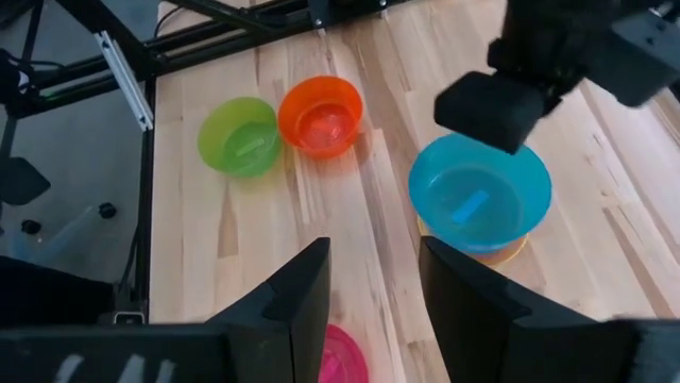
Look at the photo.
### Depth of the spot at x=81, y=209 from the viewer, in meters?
1.63 meters from the camera.

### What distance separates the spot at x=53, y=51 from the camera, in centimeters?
207 centimeters, roughly.

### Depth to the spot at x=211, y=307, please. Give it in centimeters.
44 centimeters or so.

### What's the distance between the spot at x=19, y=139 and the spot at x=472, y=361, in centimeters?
About 260 centimeters.

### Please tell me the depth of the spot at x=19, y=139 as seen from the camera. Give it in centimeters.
Roughly 188 centimeters from the viewpoint.

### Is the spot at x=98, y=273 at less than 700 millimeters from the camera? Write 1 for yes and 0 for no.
0

